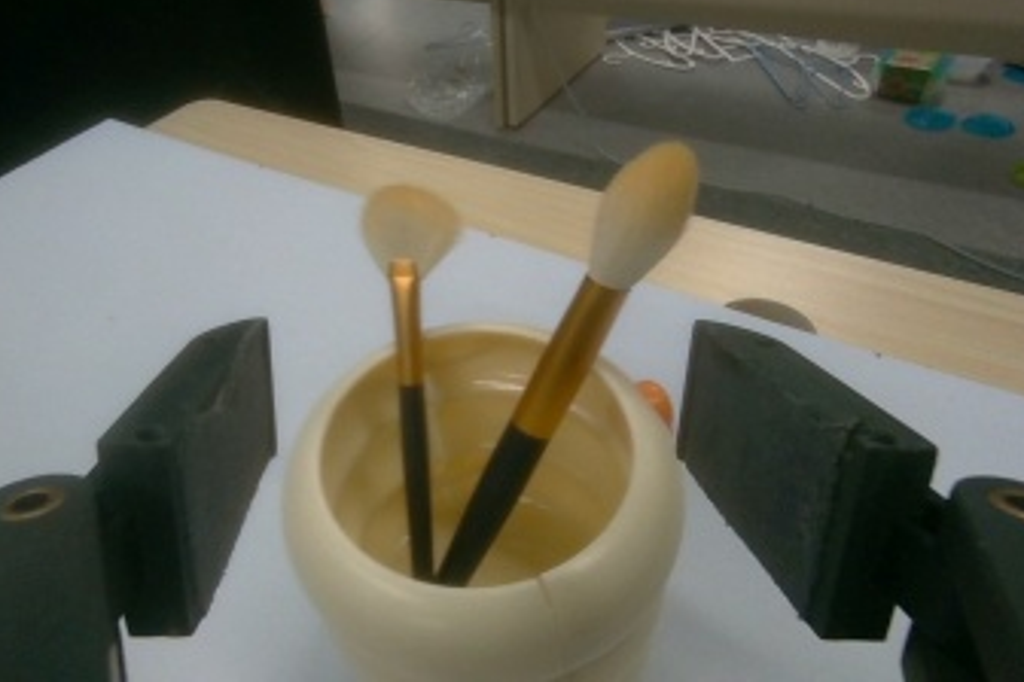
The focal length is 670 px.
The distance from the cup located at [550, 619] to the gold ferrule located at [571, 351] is 63 millimetres.
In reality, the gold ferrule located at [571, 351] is 12 millimetres wide.
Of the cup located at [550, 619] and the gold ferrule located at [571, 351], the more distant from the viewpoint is the gold ferrule.
